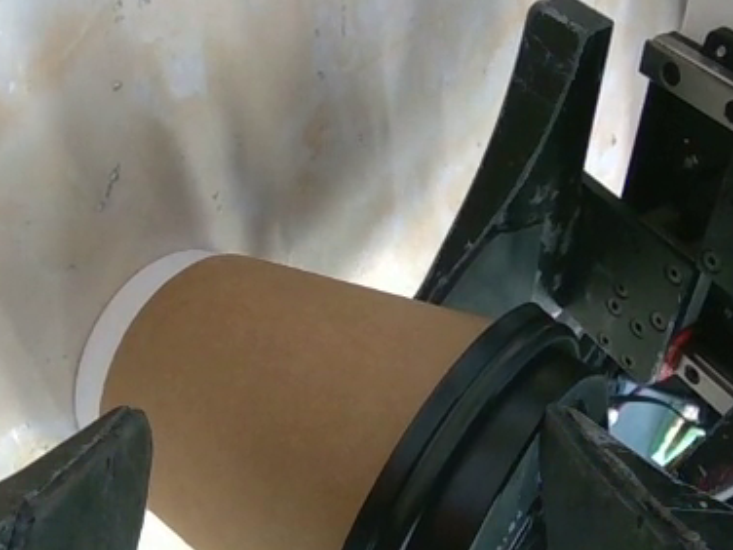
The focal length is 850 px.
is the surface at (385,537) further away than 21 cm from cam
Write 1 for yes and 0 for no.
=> 0
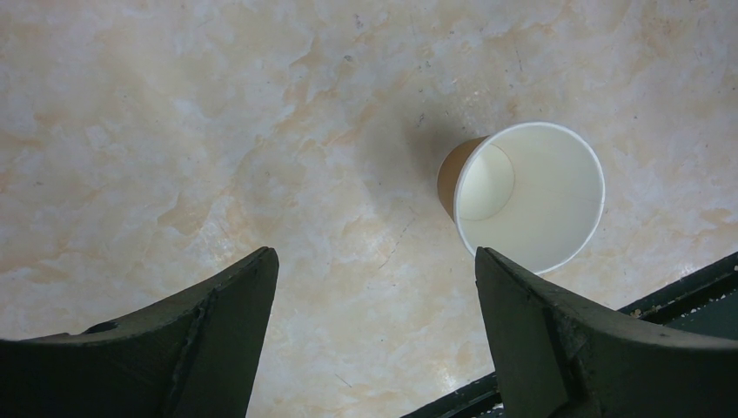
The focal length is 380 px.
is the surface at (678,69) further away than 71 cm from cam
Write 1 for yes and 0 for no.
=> 0
